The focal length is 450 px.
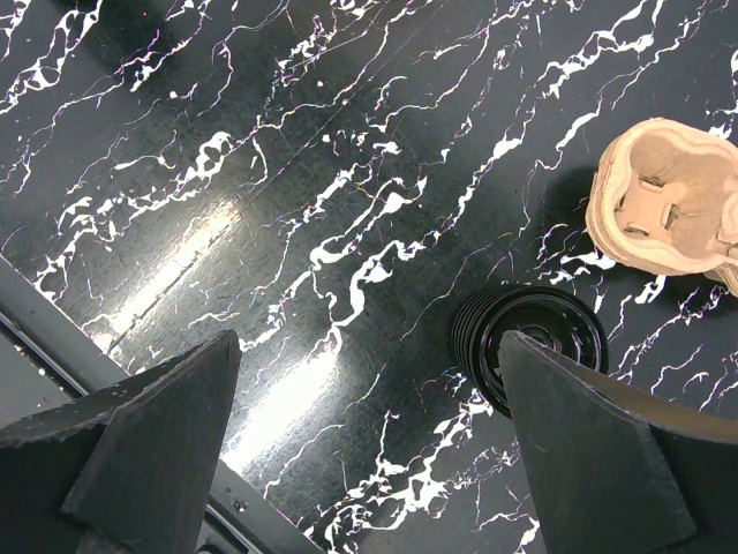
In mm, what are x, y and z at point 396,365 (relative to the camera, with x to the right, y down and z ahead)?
(19, 70, 379)

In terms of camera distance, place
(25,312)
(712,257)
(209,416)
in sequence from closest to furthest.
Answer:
(209,416)
(712,257)
(25,312)

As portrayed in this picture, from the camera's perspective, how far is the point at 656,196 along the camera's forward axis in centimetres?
36.9

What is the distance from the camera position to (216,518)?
0.373m

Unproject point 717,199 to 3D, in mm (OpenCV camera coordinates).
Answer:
(261, -63, 338)

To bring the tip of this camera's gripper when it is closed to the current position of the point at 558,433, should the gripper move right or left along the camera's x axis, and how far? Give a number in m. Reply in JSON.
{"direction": "right", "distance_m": 0.044}

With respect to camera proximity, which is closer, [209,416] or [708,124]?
[209,416]

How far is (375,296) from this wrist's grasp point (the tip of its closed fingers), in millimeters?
232

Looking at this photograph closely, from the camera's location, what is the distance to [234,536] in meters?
0.372

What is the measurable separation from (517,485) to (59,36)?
1.792ft

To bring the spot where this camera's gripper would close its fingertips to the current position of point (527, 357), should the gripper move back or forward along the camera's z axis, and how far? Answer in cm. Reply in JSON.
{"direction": "back", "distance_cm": 2.6}

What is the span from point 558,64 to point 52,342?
1.632ft

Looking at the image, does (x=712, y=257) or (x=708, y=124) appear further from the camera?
(x=708, y=124)

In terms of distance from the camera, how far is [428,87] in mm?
394

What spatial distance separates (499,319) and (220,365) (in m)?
0.210

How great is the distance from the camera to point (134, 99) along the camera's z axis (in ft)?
1.259

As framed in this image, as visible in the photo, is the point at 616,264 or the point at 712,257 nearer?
the point at 712,257

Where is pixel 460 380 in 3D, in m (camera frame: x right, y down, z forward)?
(0.073, 0.083, 0.380)

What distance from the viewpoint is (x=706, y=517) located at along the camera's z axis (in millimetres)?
60

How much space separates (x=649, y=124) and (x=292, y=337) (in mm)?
320

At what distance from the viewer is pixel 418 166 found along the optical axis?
1.277ft

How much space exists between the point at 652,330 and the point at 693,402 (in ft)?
0.233

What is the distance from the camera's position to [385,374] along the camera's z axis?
37.8 cm

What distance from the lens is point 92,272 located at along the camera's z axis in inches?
14.72

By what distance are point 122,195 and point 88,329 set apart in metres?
0.115

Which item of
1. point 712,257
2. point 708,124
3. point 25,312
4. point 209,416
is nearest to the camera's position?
point 209,416

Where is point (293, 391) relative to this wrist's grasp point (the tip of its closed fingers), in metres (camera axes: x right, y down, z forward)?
(-0.065, 0.072, 0.225)
